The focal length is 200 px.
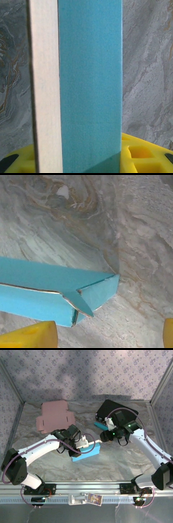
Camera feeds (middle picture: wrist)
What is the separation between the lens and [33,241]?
31.9cm

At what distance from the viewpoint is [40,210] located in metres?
0.313

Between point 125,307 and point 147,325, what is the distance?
0.035m

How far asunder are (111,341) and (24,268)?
5.91 inches

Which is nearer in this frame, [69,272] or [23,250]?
[69,272]

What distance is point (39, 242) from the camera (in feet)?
1.034

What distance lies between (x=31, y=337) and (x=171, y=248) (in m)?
0.215

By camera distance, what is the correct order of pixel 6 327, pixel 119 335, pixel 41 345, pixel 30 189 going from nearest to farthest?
pixel 41 345 < pixel 119 335 < pixel 30 189 < pixel 6 327

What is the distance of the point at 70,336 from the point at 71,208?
0.184m

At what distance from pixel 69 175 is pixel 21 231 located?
0.371ft

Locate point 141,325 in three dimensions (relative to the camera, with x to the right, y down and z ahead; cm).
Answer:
(7.2, 8.4, 26.2)

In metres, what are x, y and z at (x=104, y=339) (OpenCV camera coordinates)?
(0.026, 0.106, 0.281)

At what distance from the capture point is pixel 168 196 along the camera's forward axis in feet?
0.804

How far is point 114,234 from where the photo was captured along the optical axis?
0.892ft

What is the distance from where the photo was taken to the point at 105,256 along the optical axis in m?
0.278

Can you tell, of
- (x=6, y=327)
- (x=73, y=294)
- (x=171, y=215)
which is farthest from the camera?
(x=6, y=327)

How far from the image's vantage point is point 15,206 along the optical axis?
32.9 centimetres

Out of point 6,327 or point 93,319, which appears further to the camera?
point 6,327

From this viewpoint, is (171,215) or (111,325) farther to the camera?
(111,325)

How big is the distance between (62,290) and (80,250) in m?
0.155

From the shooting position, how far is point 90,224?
0.285 meters

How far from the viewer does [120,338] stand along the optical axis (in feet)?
0.895

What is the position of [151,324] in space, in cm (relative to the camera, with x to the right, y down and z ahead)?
(8.4, 8.1, 25.7)
